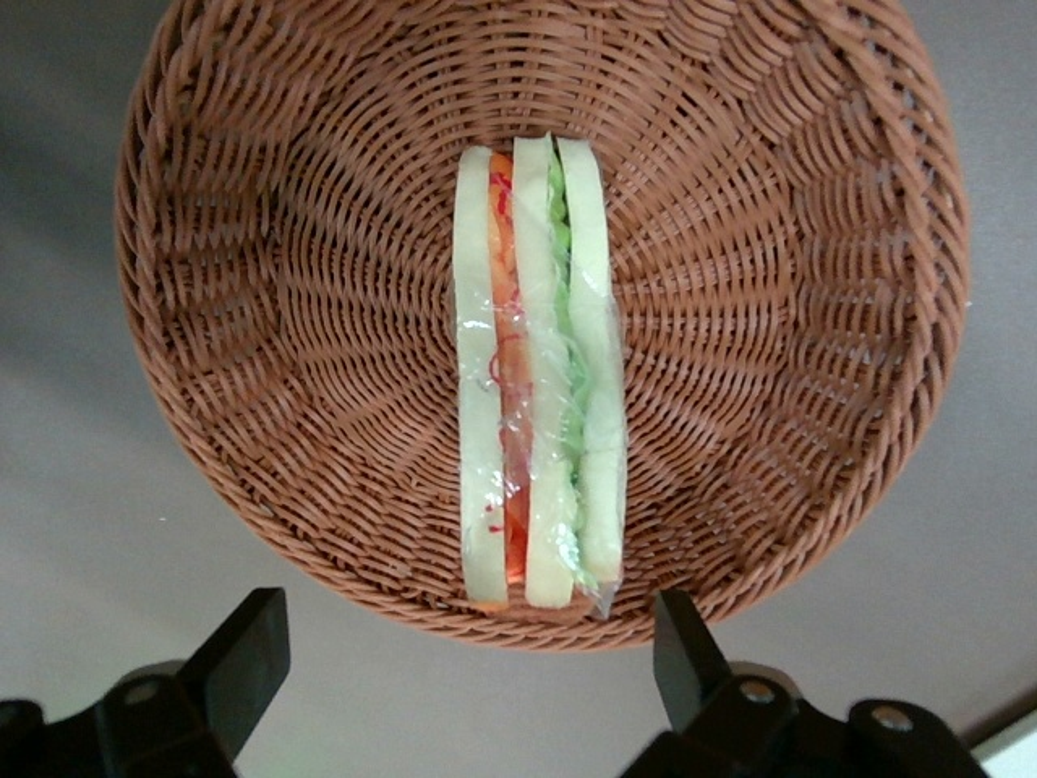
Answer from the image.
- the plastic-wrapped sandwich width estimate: 4.9 centimeters
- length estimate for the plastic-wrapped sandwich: 14.9 centimeters
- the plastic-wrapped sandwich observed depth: 19.0 centimeters
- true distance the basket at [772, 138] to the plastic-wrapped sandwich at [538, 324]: 11.0 centimeters
